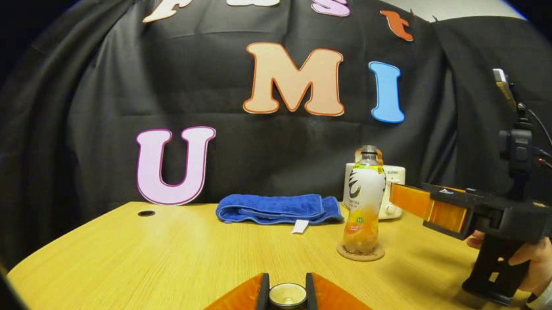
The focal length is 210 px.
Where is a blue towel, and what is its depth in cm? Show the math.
Position in the image: (278, 207)
Edge pixels: (216, 210), (340, 209)
Size in the image = √((340 − 216)² + (210 − 209)²) = 124 px
Actual size ≈ 39.2 cm
Depth = focal length × actual size ÷ size in the image = 210 × 39.2 ÷ 124 = 66.4 cm
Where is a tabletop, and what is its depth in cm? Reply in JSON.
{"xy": [133, 265], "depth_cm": 25.4}
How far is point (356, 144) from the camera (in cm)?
87.0
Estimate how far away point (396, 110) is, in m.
0.863
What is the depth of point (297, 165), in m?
0.831
